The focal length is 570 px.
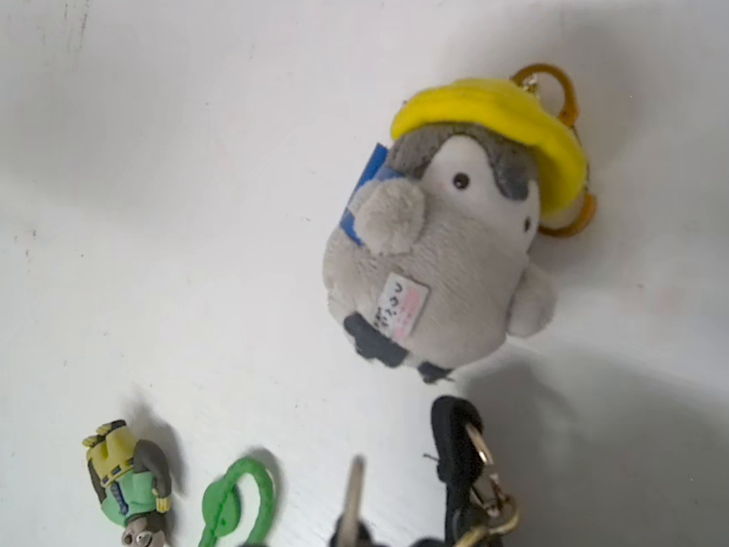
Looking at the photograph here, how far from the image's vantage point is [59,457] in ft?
1.083

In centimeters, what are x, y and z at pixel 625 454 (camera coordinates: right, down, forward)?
(7.3, 4.8, 17.4)

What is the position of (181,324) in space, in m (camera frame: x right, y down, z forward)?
(-0.094, 0.024, 0.280)

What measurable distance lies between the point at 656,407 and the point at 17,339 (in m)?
0.380

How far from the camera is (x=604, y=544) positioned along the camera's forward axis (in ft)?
0.576

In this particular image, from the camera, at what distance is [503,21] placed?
203mm

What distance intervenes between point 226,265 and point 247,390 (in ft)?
0.181

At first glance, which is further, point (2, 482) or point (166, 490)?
point (2, 482)

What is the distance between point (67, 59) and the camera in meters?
0.366

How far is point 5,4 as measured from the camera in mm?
430

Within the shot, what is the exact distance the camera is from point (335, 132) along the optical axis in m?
0.237

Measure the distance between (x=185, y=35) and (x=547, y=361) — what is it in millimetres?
239

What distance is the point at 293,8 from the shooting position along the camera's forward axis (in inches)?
10.05

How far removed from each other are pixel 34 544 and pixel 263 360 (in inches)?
8.70

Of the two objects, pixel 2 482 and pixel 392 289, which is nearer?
pixel 392 289

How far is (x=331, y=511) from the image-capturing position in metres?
0.224

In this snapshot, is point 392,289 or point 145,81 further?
point 145,81

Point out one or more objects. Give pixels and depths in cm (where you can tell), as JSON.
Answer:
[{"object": "plush penguin", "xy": [443, 248], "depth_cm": 14.3}, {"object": "metal ring", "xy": [350, 521]}]
